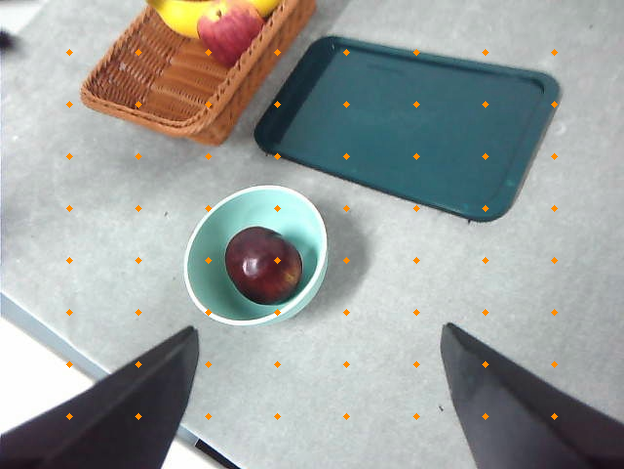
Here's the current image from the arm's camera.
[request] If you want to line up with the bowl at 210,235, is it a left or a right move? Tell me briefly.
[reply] Should be left.
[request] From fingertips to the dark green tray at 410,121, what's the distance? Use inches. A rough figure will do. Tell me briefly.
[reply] 14 inches in a straight line.
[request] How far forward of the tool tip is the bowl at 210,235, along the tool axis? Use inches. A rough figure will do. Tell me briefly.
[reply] 10 inches more.
